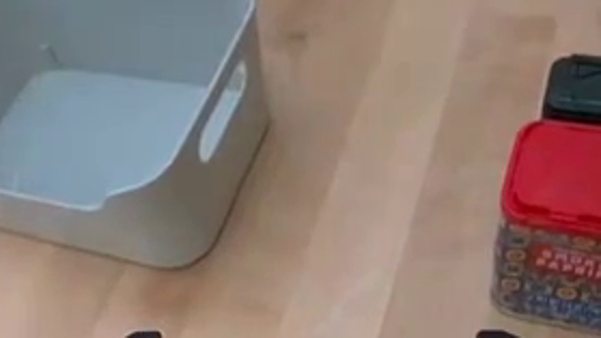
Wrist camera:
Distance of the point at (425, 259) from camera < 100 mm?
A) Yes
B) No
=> B
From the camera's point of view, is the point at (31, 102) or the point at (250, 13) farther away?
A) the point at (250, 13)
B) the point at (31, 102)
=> B
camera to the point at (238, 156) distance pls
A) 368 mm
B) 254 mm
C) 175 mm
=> A
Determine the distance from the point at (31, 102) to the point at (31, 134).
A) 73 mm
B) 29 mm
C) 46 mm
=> B
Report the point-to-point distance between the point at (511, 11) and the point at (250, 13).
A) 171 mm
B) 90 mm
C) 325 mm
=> A
